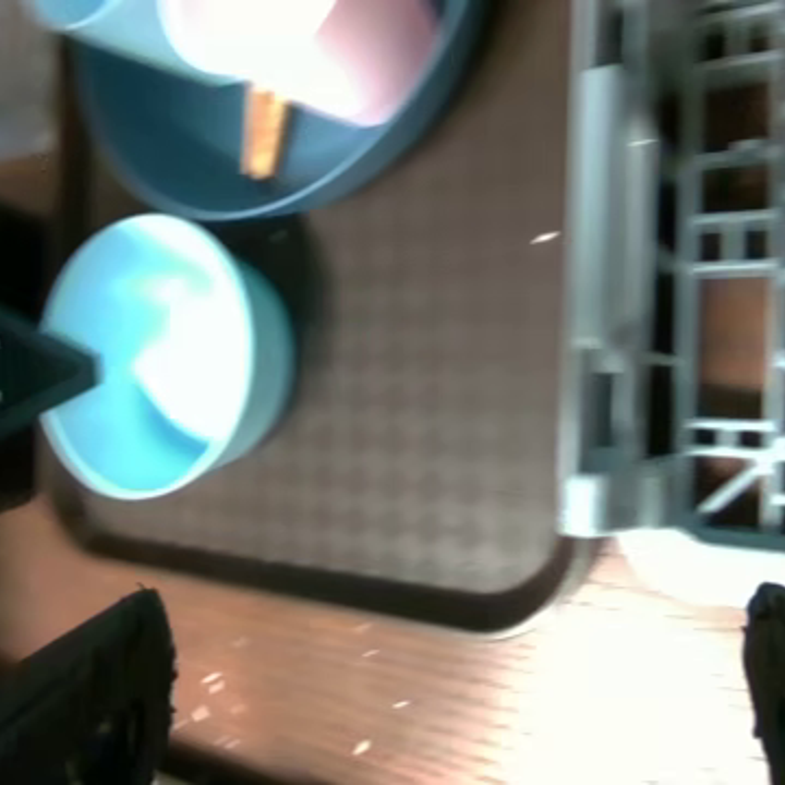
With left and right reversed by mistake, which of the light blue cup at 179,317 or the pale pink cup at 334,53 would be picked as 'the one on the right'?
The light blue cup.

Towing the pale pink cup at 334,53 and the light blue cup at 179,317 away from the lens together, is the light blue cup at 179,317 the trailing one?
No.

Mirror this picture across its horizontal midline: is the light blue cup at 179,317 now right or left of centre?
Left.

